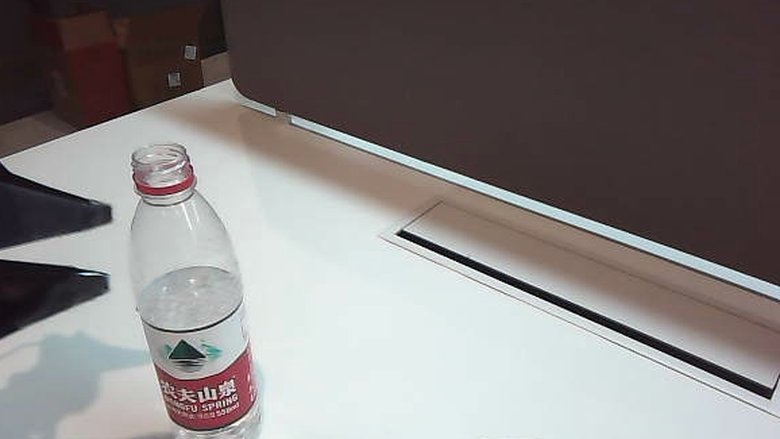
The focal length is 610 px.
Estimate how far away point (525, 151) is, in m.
0.676
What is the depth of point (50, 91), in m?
2.681
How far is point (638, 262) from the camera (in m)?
0.638
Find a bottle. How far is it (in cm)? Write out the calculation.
Location: (184, 273)
Opposite edges: (139, 311), (242, 291)
Span in the image = √((242 - 139)² + (311 - 291)²) = 105 px
True span ≈ 5.9 cm
Depth = focal length × true span / span in the image = 610 × 5.9 / 105 = 34.3 cm
